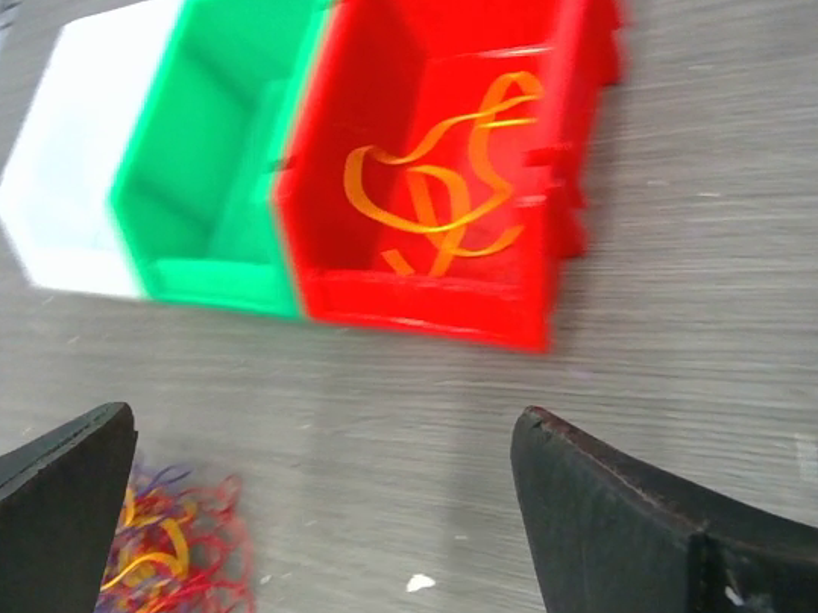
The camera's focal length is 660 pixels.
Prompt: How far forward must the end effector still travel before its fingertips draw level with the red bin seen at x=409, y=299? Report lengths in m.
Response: about 0.114 m

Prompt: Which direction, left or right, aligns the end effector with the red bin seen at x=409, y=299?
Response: right

